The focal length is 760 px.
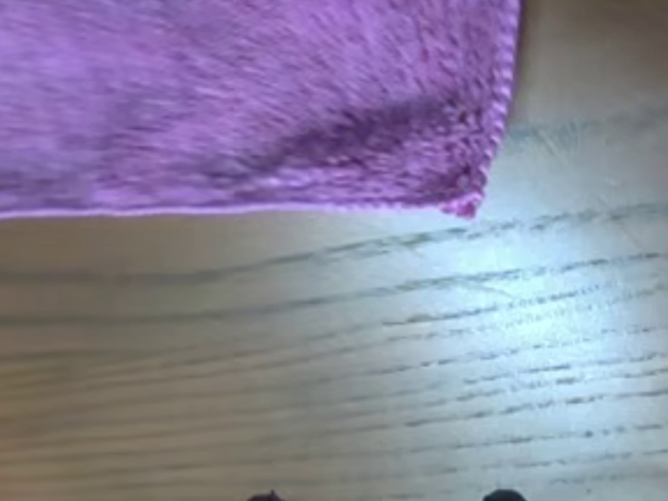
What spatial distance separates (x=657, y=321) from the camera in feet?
0.489

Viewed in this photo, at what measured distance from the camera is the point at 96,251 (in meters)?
0.189

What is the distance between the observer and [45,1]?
158mm

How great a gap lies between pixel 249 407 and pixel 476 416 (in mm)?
60

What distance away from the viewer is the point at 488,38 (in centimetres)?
13.3

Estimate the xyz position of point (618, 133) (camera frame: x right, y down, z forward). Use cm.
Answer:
(5.1, -2.1, 13.4)

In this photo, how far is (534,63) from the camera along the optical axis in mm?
133

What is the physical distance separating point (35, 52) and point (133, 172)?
0.104ft

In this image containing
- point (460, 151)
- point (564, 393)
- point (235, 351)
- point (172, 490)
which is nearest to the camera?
point (460, 151)

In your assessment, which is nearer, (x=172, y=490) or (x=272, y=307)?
(x=272, y=307)

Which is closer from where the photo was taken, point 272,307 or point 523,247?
point 523,247

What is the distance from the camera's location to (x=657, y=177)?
0.135 metres

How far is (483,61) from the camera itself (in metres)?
0.135

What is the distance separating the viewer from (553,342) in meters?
0.159

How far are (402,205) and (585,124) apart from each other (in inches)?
1.48

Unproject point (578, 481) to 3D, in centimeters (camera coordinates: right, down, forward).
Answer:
(5.9, 5.5, 17.5)

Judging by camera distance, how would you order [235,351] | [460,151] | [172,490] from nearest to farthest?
[460,151], [235,351], [172,490]

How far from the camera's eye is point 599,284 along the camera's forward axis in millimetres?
149

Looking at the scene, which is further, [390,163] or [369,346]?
[369,346]

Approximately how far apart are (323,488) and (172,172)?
0.096 meters

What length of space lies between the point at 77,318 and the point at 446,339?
0.100 m

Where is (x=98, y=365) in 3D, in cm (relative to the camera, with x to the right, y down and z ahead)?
(-6.4, 3.2, 21.0)

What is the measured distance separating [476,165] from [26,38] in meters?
0.099
